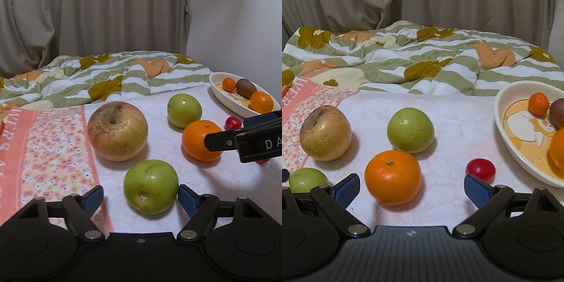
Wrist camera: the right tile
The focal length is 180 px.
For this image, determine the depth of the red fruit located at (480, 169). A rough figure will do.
0.19 metres from the camera.

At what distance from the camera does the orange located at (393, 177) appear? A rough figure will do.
Somewhere near 0.17 metres.

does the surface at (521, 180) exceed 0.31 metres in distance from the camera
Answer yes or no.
No.

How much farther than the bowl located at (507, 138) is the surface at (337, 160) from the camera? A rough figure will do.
It's 0.03 metres farther away.

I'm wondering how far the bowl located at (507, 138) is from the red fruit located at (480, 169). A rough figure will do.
Roughly 0.05 metres in a straight line.

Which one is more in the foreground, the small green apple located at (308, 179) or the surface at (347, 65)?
The small green apple located at (308, 179), I think.

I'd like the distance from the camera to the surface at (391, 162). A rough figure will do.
It's about 0.17 metres away.

